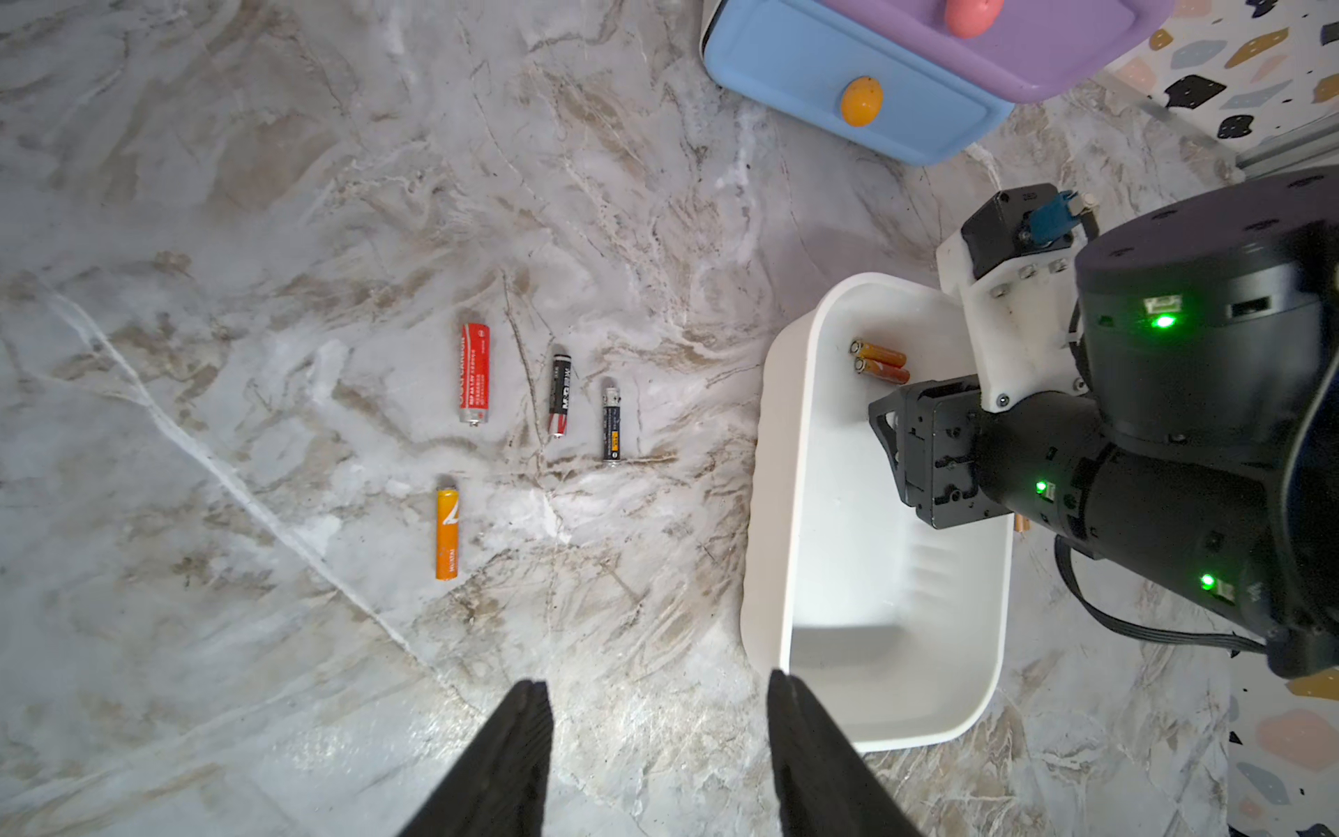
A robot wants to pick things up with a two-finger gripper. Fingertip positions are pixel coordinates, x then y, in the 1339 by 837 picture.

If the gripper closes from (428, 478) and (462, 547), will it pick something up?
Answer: No

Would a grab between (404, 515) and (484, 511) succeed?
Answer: Yes

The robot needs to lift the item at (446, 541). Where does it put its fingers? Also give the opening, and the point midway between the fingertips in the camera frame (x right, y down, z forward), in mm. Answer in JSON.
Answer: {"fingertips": [[411, 534], [478, 529]], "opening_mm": 32, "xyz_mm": [-111, 46, 242]}

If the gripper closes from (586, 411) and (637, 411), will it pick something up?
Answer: Yes

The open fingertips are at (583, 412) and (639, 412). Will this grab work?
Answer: Yes

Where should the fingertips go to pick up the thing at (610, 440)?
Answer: [[588, 424], [632, 430]]

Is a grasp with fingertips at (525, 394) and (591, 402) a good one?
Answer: Yes

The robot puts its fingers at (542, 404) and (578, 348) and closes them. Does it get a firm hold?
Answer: No

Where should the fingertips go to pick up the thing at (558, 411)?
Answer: [[529, 393], [588, 398]]

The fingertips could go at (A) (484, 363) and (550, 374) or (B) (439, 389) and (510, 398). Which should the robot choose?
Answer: B

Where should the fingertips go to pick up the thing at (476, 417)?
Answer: [[439, 372], [510, 378]]

